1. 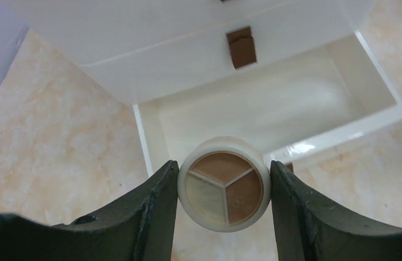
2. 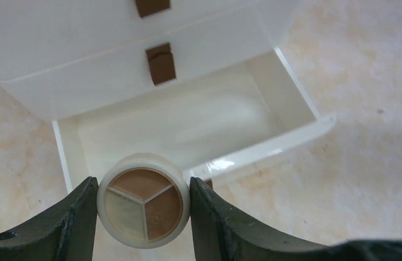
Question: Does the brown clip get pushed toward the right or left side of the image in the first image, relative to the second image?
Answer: Right

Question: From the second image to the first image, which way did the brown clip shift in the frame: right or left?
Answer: Right

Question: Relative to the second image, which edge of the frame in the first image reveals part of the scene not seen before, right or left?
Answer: Left

